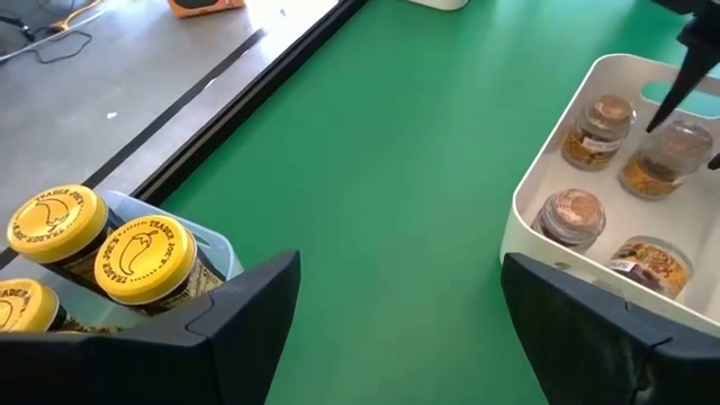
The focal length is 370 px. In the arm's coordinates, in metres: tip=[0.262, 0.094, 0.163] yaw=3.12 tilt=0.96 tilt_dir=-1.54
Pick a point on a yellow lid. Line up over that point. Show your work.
Yellow lid: at (56, 224)
Going straight down, the gripper lands at: (399, 377)
Gap right in the picture ≈ -0.191 m
Gap up in the picture ≈ 0.062 m
Picture right, in the arm's axes = (cos(yaw), sin(yaw)) = (cos(3.12), sin(3.12)) = (-1.000, 0.022)
Picture up, in the arm's axes = (-sin(yaw), cos(yaw)) = (-0.022, -1.000)
Move = gap right * picture right + gap up * picture up = -0.191 * (-1.000, 0.022) + 0.062 * (-0.022, -1.000) = (0.190, -0.066) m
Target = tip + move = (0.262, 0.094) + (0.190, -0.066) = (0.452, 0.028) m
Distance to move = sqrt(0.190^2 + (-0.066)^2) = 0.201 m
Already lined up (within 0.02 m)? 0.201 >= 0.02, so no
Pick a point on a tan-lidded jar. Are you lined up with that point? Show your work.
Tan-lidded jar: at (599, 133)
Going straight down, the gripper lands at: (399, 377)
Gap right in the picture ≈ 0.171 m
Gap up in the picture ≈ 0.170 m
Picture right, in the arm's axes = (cos(yaw), sin(yaw)) = (cos(3.12), sin(3.12)) = (-1.000, 0.022)
Picture up, in the arm's axes = (-sin(yaw), cos(yaw)) = (-0.022, -1.000)
Move = gap right * picture right + gap up * picture up = 0.171 * (-1.000, 0.022) + 0.170 * (-0.022, -1.000) = (-0.175, -0.166) m
Target = tip + move = (0.262, 0.094) + (-0.175, -0.166) = (0.087, -0.072) m
Distance to move = sqrt((-0.175)^2 + (-0.166)^2) = 0.241 m
Lined up (within 0.02 m)? 0.241 >= 0.02, so no
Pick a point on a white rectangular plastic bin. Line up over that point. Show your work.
White rectangular plastic bin: at (678, 218)
Going straight down, the gripper lands at: (399, 377)
Gap right in the picture ≈ 0.230 m
Gap up in the picture ≈ 0.111 m
Picture right, in the arm's axes = (cos(yaw), sin(yaw)) = (cos(3.12), sin(3.12)) = (-1.000, 0.022)
Picture up, in the arm's axes = (-sin(yaw), cos(yaw)) = (-0.022, -1.000)
Move = gap right * picture right + gap up * picture up = 0.230 * (-1.000, 0.022) + 0.111 * (-0.022, -1.000) = (-0.232, -0.106) m
Target = tip + move = (0.262, 0.094) + (-0.232, -0.106) = (0.030, -0.012) m
Distance to move = sqrt((-0.232)^2 + (-0.106)^2) = 0.255 m
Already lined up (within 0.02 m)? 0.255 >= 0.02, so no
